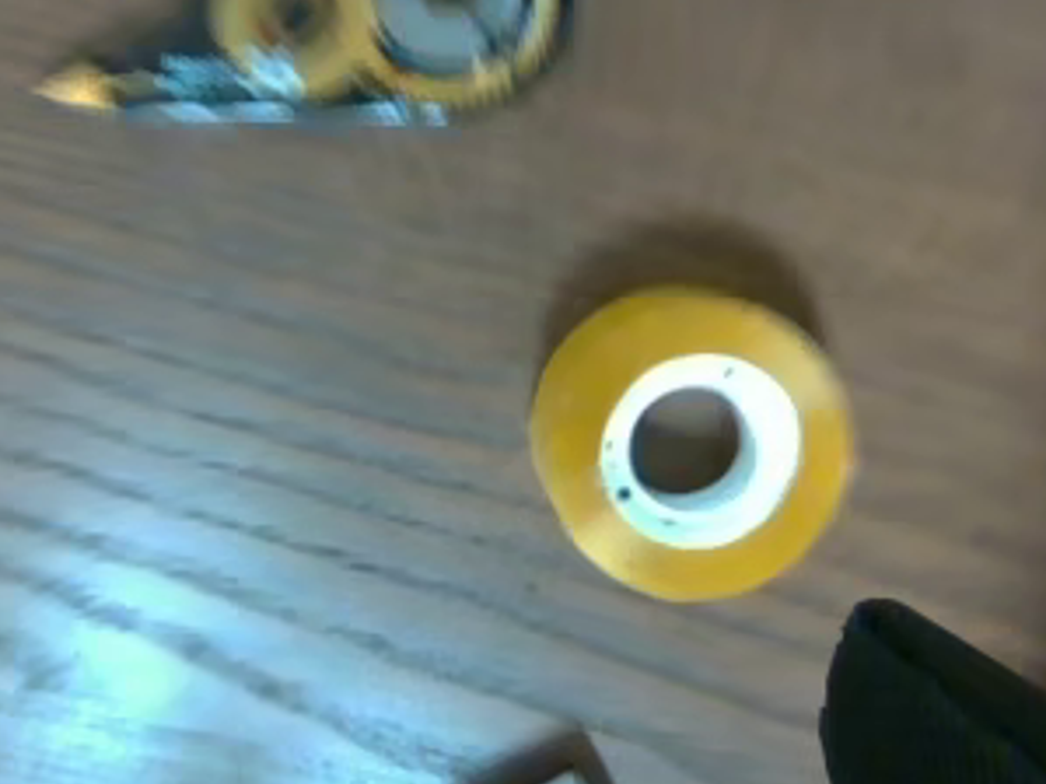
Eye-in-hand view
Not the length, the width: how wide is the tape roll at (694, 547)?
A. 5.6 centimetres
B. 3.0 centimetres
A.
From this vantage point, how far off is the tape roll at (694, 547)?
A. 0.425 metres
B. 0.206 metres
B.
